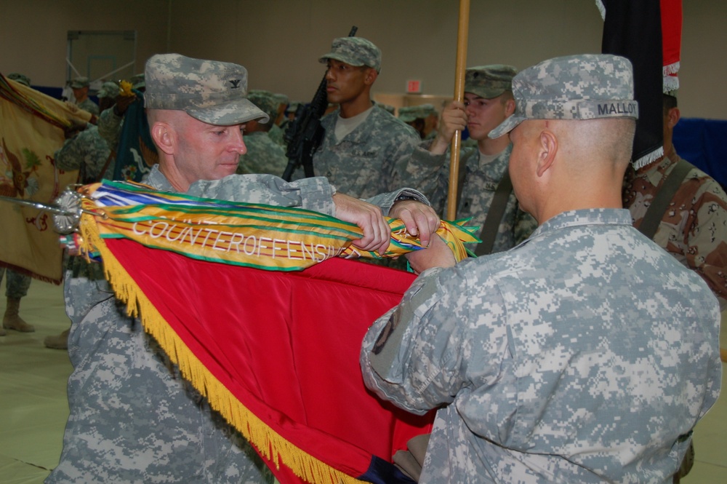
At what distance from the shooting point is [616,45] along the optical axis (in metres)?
2.46

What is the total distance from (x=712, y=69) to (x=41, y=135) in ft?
23.9

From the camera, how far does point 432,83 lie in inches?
440

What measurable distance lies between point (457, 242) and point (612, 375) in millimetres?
690

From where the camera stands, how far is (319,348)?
1.68 metres

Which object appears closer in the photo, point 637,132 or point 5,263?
point 637,132

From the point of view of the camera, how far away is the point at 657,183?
2.77 metres

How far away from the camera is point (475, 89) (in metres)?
3.54

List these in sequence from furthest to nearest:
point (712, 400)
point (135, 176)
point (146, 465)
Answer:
1. point (135, 176)
2. point (146, 465)
3. point (712, 400)

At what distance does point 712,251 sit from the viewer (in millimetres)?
2545

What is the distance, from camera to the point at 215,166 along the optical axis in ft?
5.95

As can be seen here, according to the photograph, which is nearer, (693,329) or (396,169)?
(693,329)

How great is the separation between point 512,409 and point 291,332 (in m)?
0.63

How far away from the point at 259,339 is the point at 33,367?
150 inches

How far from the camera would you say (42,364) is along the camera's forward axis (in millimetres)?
4984

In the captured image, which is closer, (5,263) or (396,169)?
(396,169)

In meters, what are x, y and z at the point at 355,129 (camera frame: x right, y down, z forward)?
(-0.04, -0.56, 3.88)

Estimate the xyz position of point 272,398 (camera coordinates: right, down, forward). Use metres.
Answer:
(-0.19, 0.33, 1.62)

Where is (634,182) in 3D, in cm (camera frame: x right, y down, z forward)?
(101, -22, 287)

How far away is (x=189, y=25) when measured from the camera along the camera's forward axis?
13.9 meters

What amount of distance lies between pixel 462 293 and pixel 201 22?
44.2 ft

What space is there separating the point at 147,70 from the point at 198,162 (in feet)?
0.83

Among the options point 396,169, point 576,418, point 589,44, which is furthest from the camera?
point 589,44
